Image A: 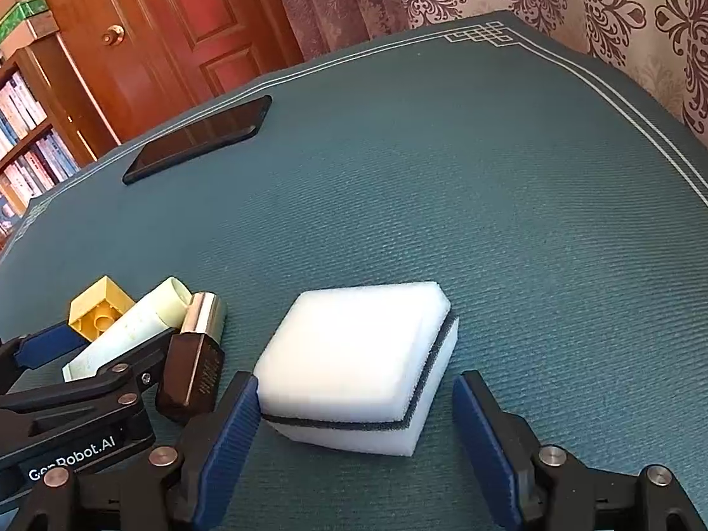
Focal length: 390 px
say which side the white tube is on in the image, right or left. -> left
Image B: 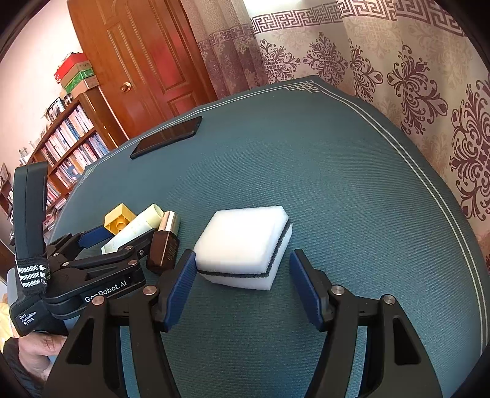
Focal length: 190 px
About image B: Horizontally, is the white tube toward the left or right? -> left
